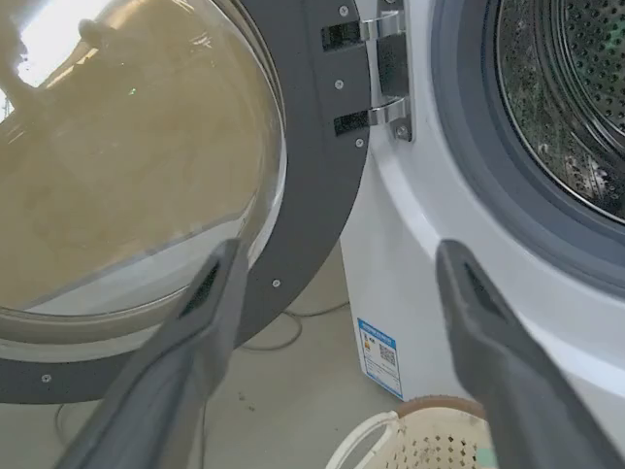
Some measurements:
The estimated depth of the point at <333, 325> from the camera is 34.1 inches.
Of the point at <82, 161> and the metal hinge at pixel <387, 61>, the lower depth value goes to the point at <82, 161>.
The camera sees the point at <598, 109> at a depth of 25.9 inches.
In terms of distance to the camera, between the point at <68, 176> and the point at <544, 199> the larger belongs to the point at <544, 199>.
